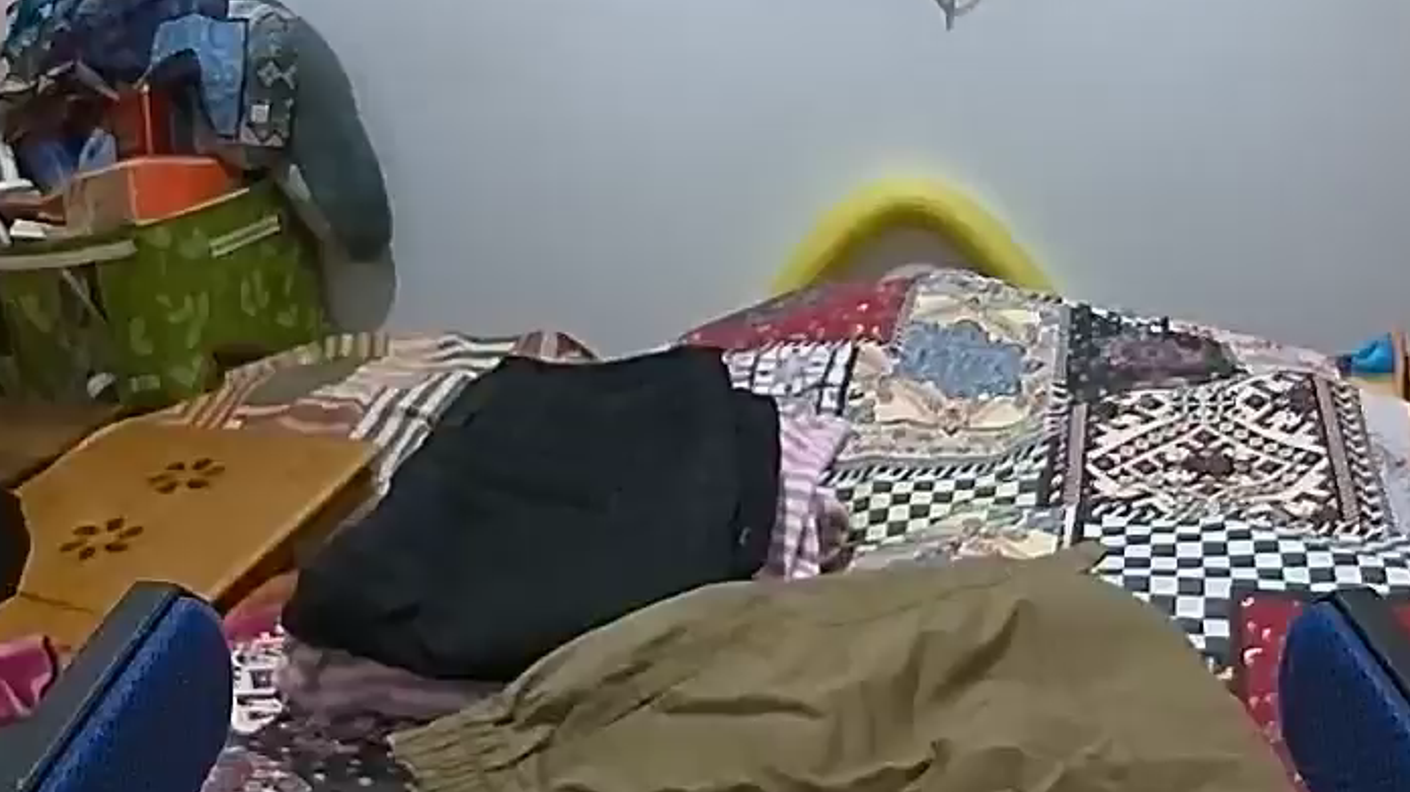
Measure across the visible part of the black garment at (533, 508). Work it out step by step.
True size ≈ 29.8 cm
Edge pixels: (285, 614), (772, 407)
Size in pixels = √((772 - 285)² + (614 - 407)²) = 529 px
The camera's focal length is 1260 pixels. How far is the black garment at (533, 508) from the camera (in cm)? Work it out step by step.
Distance from the camera = focal length · true size / size in pixels = 1260 · 29.8 / 529 = 71.0 cm
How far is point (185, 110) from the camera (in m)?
1.841
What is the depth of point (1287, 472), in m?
0.772
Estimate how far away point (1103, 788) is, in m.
0.464
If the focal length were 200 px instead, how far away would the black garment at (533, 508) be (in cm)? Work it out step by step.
Distance from the camera = focal length · true size / size in pixels = 200 · 29.8 / 529 = 11.3 cm
